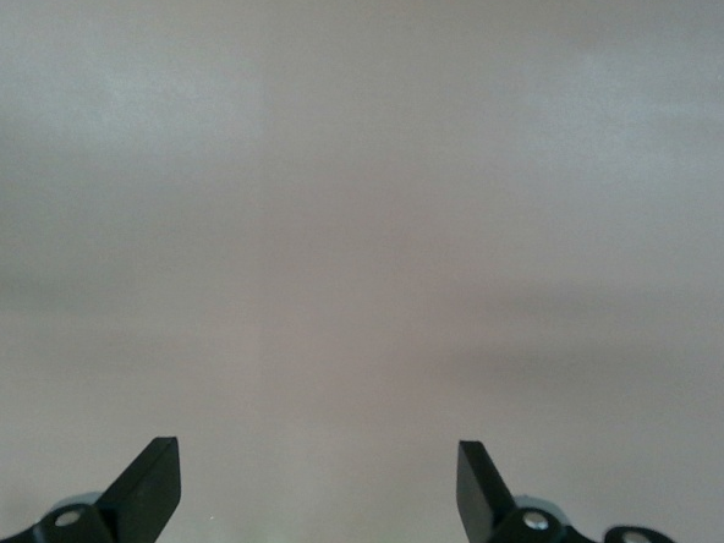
[request] Give me the depth of the spot at pixel (x=38, y=256).
[reply] It's about 56.2 cm away.
[request] Give me the depth of the spot at pixel (x=89, y=333).
[reply] It's about 58.1 cm away.
[request] Give me the depth of the spot at pixel (x=336, y=475).
[reply] It's about 62.1 cm away.
[request] Give me the depth of the spot at pixel (x=96, y=202).
[reply] It's about 55.1 cm away.
[request] Give me the depth of the spot at pixel (x=328, y=475).
[reply] It's about 62.1 cm away.
[request] Give me the depth of the spot at pixel (x=142, y=437).
[reply] It's about 60.9 cm away.
[request] Distance, the spot at pixel (x=232, y=443) to the spot at pixel (x=142, y=437)?
[reply] Close to 11.9 cm.
